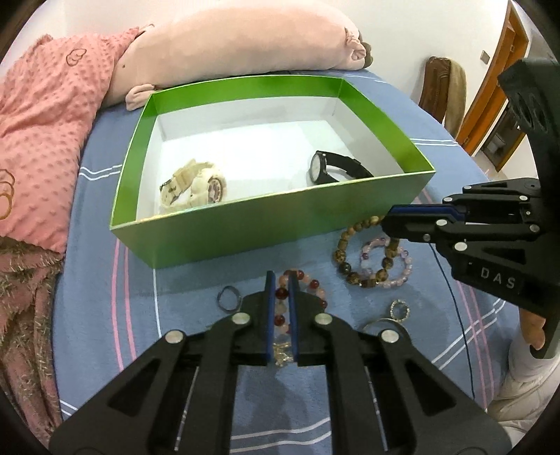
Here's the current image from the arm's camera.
[INFO] the spot at pixel 246,42 depth estimate: 12.1 inches
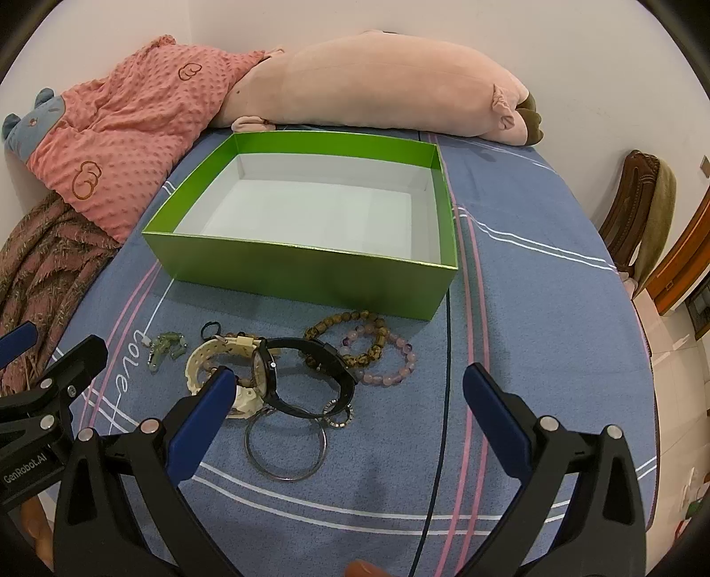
[INFO] the spot at pixel 516,144 depth estimate: 19.5 inches
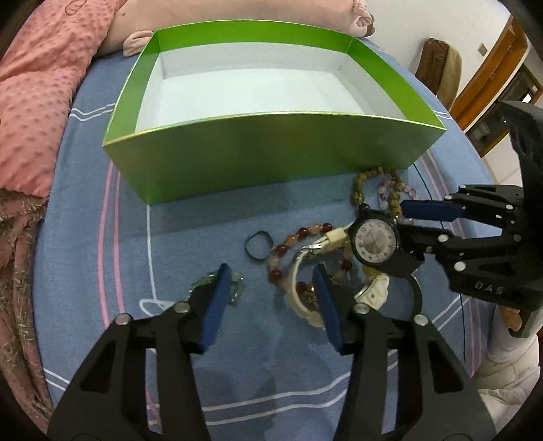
[INFO] the spot at pixel 279,108 depth estimate: 7.9 inches
